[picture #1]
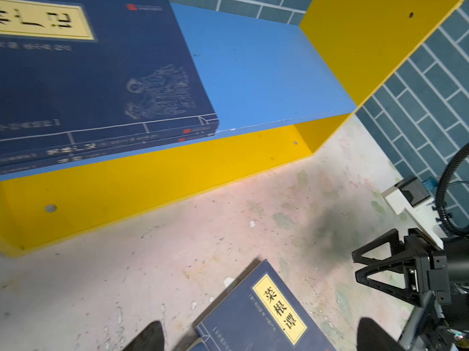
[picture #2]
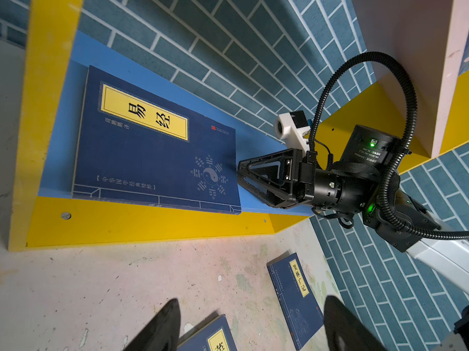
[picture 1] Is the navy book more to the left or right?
left
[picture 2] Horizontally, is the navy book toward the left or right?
left
